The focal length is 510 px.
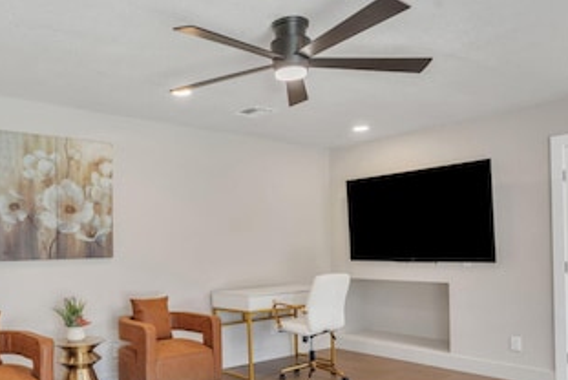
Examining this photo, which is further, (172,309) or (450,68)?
(172,309)

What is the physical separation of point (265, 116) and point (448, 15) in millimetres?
2234

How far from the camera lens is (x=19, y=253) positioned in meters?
3.75

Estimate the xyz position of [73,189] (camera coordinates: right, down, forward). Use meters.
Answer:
(-1.82, -0.01, 4.14)

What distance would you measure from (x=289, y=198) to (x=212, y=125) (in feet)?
4.92

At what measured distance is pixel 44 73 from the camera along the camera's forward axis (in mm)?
3390

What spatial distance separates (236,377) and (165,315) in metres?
1.08

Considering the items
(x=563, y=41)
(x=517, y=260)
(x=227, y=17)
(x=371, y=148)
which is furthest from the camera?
(x=371, y=148)

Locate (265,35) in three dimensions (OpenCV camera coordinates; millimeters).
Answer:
(-133, -856, 2987)

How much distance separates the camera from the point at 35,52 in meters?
3.01

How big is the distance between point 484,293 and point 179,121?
343 cm

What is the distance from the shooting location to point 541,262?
496 centimetres

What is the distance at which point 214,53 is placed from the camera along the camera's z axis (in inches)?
127

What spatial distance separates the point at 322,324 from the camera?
4720mm

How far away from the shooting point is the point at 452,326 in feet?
18.0

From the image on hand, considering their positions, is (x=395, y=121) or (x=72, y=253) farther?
(x=395, y=121)

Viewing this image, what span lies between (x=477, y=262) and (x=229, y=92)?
9.89 ft

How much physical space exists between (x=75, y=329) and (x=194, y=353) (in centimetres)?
101

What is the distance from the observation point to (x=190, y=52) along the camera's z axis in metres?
3.18

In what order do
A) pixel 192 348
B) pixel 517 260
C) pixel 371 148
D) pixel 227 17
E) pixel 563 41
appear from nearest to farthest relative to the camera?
1. pixel 227 17
2. pixel 563 41
3. pixel 192 348
4. pixel 517 260
5. pixel 371 148

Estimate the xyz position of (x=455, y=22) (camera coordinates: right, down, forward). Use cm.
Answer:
(90, -89, 309)

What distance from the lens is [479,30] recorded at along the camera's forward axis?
3.22 metres
